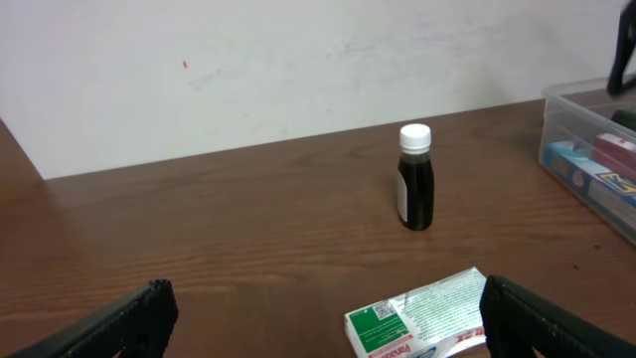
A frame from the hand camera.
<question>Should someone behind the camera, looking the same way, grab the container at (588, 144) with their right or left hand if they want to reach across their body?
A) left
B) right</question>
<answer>A</answer>
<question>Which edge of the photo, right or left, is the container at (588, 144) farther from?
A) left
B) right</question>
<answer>A</answer>
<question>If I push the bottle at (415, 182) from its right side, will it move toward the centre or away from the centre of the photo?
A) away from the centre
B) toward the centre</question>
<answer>B</answer>
